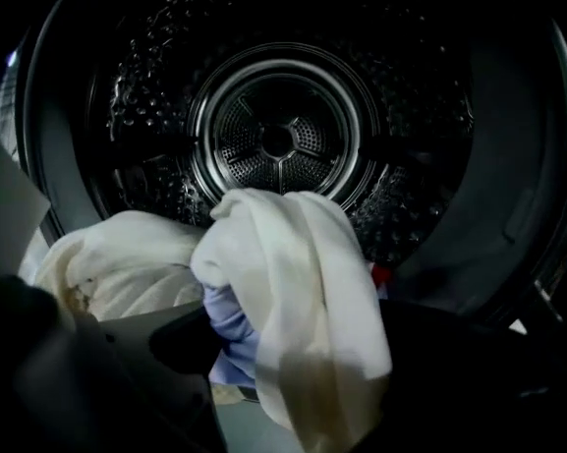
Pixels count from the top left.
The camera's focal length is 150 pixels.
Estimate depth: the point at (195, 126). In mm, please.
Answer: Roughly 376 millimeters.
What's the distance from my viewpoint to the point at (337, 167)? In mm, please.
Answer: Roughly 405 millimeters.
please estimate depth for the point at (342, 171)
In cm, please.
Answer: Roughly 39.6 centimeters.
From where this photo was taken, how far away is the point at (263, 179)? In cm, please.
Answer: Roughly 47.2 centimeters.
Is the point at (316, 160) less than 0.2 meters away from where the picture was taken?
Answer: No.
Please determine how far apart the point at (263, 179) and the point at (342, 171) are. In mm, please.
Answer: Roughly 246 millimeters.
